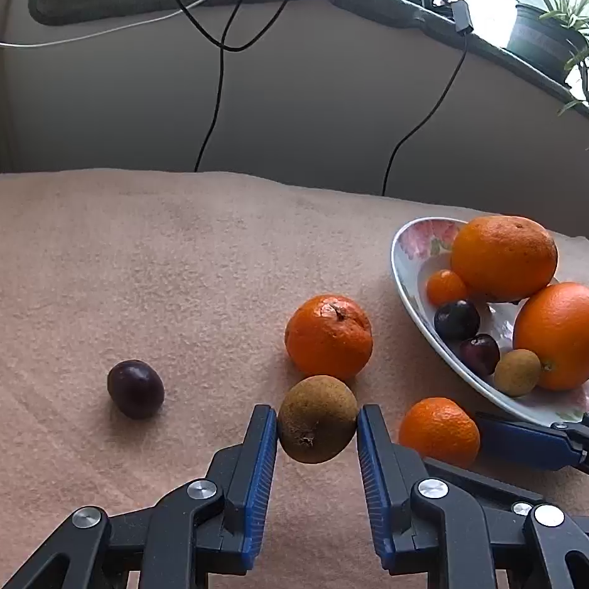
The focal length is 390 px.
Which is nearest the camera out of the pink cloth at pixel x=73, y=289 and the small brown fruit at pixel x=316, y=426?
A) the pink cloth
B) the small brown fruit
B) the small brown fruit
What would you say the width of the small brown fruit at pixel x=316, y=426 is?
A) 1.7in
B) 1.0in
B) 1.0in
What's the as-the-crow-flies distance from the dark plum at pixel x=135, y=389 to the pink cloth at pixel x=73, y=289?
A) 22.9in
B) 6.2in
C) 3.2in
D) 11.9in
C) 3.2in
